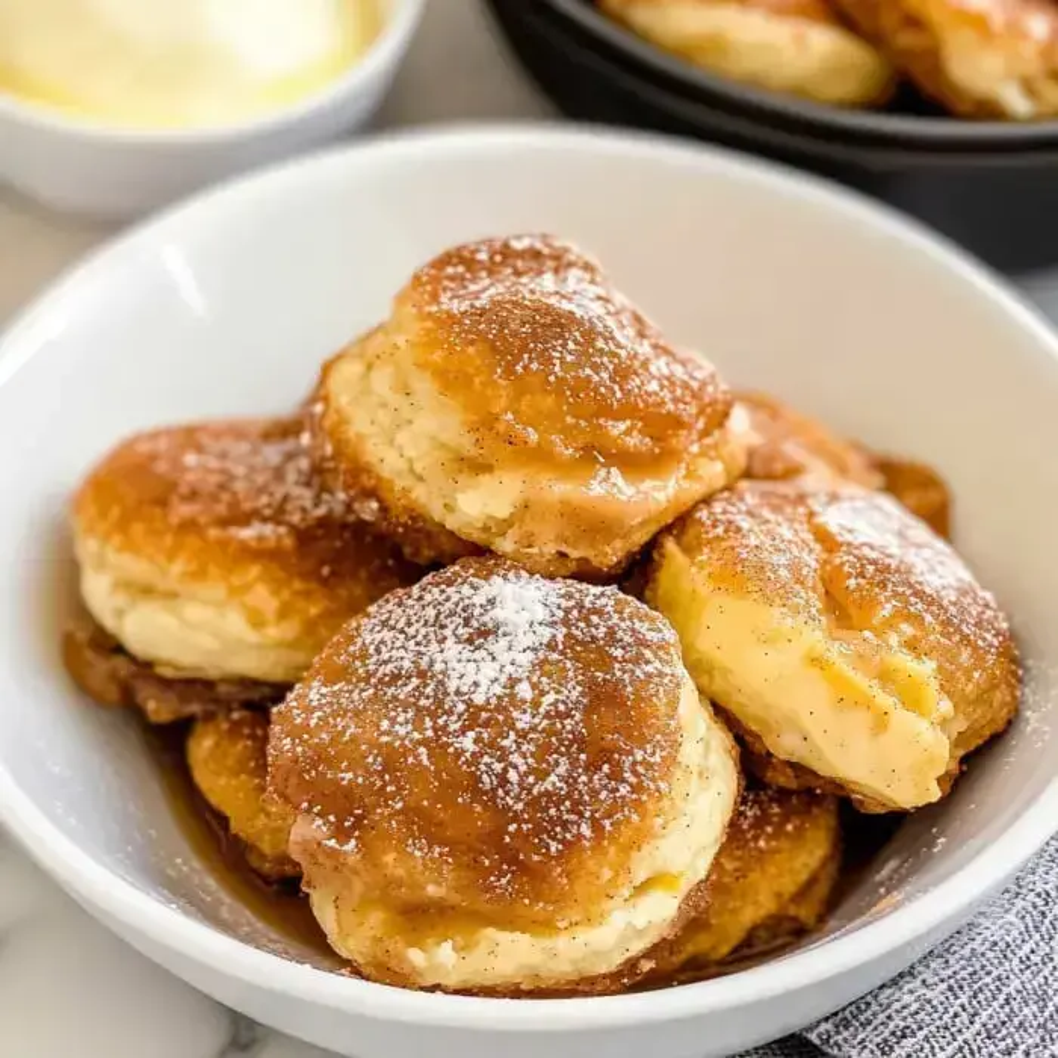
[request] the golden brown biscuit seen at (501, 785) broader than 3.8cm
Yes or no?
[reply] yes
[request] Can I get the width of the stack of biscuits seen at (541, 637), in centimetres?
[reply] about 13.4cm
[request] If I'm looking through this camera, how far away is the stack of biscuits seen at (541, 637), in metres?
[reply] about 0.297m
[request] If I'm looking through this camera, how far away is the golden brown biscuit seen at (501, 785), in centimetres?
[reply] about 28.3cm
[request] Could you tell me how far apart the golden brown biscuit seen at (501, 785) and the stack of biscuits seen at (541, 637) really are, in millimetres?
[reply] about 24mm
